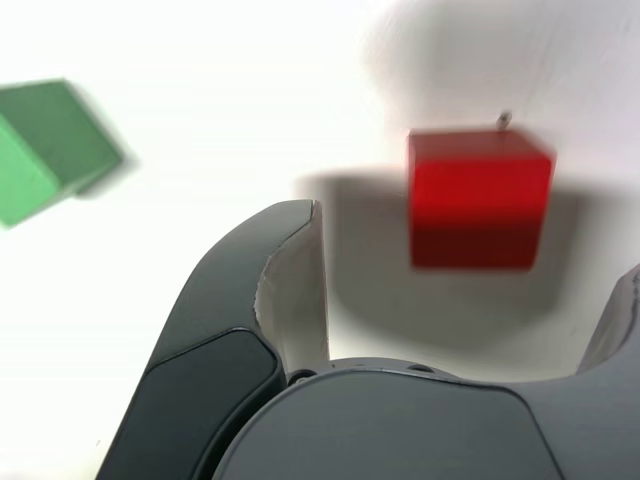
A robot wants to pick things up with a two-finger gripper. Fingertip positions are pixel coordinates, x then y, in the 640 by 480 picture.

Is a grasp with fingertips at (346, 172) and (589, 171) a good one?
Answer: Yes

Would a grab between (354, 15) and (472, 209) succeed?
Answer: No

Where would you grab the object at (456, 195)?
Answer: [[385, 98], [539, 255]]

